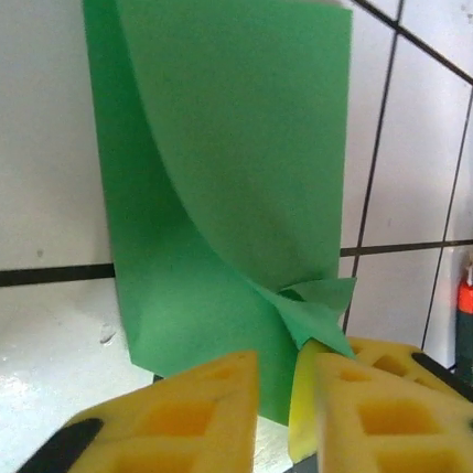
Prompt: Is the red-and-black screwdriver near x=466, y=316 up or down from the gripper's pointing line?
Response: down

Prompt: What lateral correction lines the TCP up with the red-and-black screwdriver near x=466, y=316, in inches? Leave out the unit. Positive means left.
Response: -5.3

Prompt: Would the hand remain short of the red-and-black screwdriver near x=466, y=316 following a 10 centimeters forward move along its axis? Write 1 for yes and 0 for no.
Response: 1

